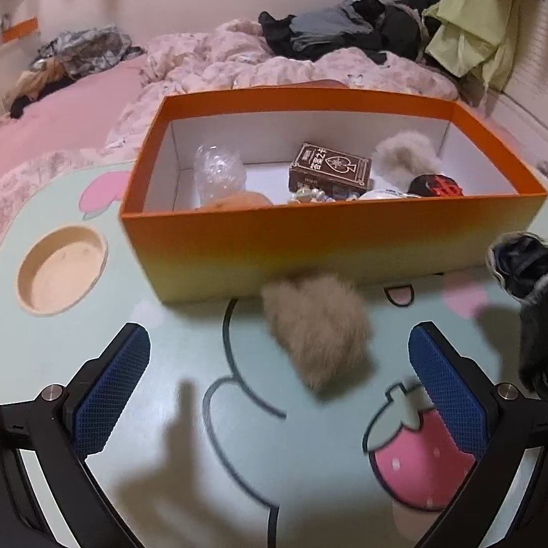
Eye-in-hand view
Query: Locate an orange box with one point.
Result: (330, 242)
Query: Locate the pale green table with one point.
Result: (179, 372)
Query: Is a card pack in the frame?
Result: yes
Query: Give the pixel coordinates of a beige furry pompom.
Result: (320, 327)
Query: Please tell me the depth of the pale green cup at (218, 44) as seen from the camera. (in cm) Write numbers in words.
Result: no pale green cup in this image
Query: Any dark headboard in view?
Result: no
